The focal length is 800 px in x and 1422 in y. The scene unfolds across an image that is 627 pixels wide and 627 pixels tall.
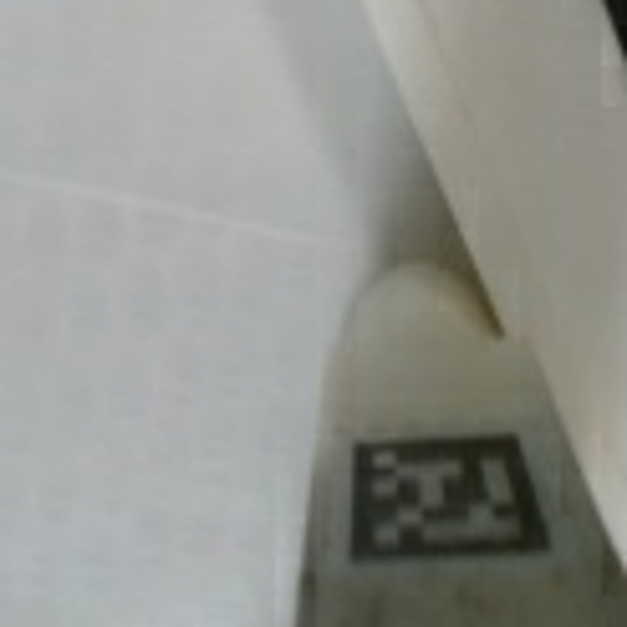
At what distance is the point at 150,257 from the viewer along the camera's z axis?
0.146m

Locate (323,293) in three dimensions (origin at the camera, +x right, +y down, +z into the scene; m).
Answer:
(0.002, -0.002, 0.145)

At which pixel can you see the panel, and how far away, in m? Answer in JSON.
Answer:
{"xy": [583, 191], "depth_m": 0.113}

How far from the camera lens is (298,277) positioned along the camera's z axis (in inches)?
5.69

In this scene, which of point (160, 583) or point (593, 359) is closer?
point (593, 359)

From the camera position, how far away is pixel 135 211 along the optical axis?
14.5 centimetres

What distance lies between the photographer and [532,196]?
11.4cm

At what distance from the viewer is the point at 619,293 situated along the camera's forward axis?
0.377ft

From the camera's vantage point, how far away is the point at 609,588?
6.9cm

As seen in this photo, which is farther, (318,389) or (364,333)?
(318,389)

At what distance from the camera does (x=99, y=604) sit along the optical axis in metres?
0.157

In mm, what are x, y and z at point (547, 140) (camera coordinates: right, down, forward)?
(33, -14, 112)

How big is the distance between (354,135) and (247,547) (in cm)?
4.8

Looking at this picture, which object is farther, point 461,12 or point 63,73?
point 63,73

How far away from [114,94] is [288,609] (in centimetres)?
6.1

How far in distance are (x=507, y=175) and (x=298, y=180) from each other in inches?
1.63

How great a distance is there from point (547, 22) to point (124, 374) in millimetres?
83

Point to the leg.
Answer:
(446,547)

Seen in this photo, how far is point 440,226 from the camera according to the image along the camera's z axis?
14.0 centimetres
